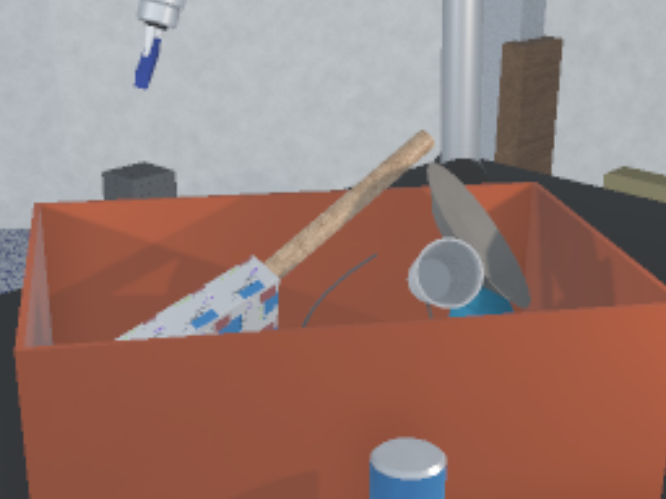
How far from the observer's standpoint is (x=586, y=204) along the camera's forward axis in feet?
6.77

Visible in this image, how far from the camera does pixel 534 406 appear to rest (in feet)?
3.45

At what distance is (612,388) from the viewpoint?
106.2 cm

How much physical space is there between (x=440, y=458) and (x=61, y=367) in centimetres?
32.8

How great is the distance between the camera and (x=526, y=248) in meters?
1.44

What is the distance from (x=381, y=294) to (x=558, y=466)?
1.319 feet

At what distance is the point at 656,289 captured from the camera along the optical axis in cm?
109.3

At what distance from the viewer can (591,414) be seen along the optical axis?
1067mm

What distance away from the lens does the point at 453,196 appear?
132.1 cm

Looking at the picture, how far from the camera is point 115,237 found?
132.7 cm

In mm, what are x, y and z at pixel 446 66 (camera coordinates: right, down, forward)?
(175, -281, 1765)

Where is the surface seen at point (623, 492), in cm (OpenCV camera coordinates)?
(28.6, 24.0, 110.6)

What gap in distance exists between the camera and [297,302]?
1.40m

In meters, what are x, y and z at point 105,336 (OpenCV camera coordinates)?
(-0.270, 0.104, 1.366)
